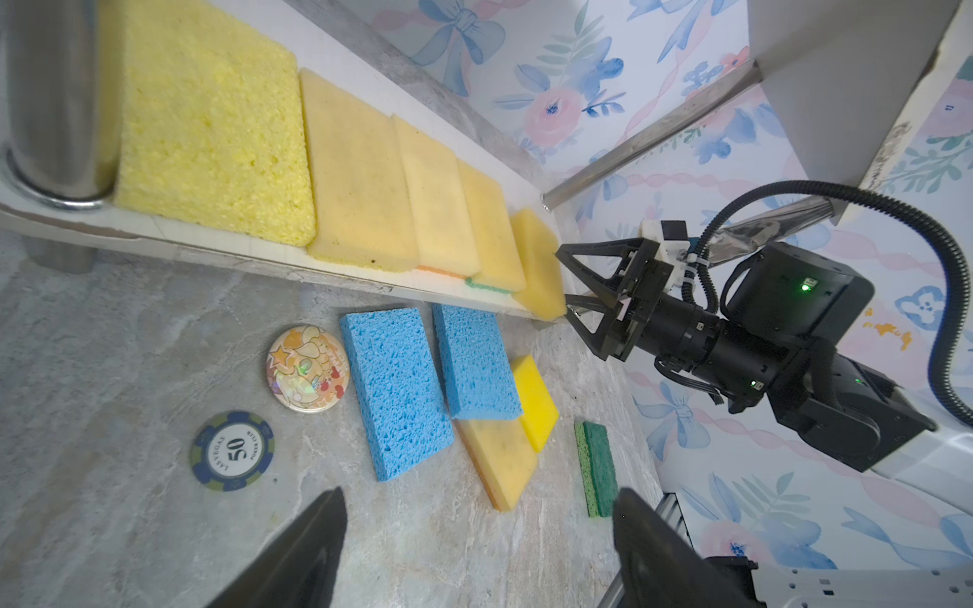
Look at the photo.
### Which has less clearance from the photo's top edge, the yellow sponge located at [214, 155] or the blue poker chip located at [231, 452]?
the yellow sponge

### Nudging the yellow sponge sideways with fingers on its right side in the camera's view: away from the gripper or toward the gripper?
away from the gripper

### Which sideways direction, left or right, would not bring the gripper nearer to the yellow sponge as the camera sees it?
right

